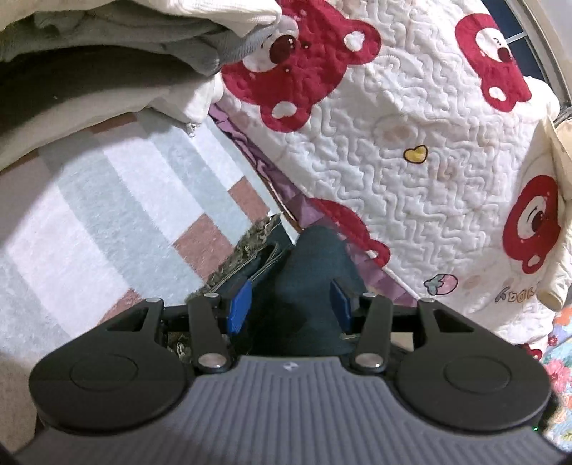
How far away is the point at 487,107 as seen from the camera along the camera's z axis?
0.34 metres

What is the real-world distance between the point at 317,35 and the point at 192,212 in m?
0.32

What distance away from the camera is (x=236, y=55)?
216 millimetres

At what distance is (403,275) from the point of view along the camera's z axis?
19.57 inches

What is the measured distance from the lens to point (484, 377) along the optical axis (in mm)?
44

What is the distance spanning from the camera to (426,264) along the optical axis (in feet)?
1.57

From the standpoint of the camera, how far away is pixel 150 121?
0.27 m

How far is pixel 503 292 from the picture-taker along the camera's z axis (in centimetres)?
46.3

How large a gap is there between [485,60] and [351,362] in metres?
0.53

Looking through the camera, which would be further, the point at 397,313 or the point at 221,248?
the point at 221,248

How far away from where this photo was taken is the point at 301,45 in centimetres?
35.0

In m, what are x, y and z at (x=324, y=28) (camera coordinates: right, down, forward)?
(0.056, -0.300, 0.332)

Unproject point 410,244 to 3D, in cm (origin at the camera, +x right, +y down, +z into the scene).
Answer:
(22.9, 3.9, 46.6)

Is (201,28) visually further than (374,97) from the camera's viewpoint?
No

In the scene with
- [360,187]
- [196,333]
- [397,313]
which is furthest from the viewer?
[360,187]

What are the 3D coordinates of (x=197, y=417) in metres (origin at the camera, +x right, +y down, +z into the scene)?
(-0.018, 0.039, 0.041)

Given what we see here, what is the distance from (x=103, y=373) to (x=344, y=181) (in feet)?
1.42

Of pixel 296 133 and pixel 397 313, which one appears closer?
pixel 397 313

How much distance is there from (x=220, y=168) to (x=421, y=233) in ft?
1.20

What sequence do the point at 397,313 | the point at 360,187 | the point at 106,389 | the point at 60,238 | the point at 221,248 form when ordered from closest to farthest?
the point at 106,389 → the point at 397,313 → the point at 60,238 → the point at 221,248 → the point at 360,187

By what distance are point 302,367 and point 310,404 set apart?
0.01 meters

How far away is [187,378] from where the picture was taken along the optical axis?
0.05m

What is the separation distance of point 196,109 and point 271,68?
0.493ft
